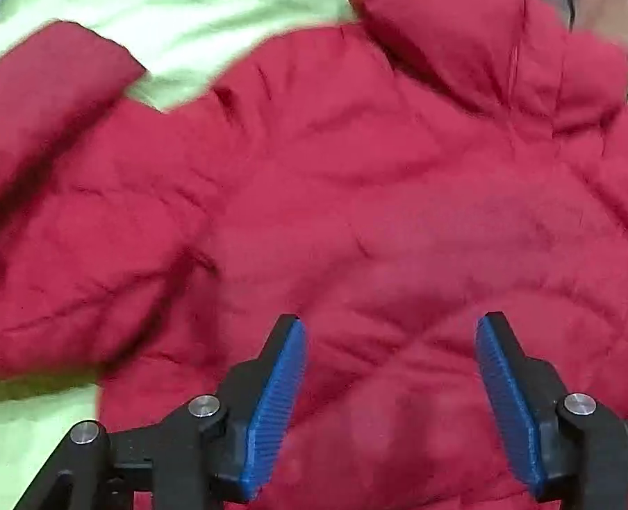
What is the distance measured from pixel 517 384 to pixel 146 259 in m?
0.126

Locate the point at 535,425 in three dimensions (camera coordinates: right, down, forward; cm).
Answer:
(3.9, 3.3, 6.8)

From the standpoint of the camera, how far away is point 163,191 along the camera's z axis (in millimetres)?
161

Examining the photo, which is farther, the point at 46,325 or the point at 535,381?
the point at 46,325

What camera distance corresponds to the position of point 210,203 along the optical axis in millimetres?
162

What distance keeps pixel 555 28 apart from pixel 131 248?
277mm

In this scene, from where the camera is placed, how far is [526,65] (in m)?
0.219

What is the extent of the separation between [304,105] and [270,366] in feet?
0.415

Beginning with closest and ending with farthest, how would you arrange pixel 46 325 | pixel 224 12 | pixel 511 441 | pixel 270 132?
1. pixel 511 441
2. pixel 46 325
3. pixel 270 132
4. pixel 224 12

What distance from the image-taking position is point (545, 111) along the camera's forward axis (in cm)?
22.0

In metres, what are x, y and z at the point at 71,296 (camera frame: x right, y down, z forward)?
(-0.087, 0.017, 0.138)

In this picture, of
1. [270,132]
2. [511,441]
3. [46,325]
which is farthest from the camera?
[270,132]

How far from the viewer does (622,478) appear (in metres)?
0.048

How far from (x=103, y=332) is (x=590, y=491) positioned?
151 millimetres

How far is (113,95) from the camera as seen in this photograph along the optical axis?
17.6 cm

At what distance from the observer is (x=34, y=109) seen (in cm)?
15.6

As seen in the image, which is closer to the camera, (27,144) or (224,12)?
(27,144)

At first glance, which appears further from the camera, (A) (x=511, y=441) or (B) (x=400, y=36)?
(B) (x=400, y=36)

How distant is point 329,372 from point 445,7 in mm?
214

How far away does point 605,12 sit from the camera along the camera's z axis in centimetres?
31.5

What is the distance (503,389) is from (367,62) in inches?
7.02

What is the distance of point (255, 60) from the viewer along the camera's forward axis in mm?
194

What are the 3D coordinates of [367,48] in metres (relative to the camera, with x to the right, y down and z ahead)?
(0.026, -0.111, 0.215)
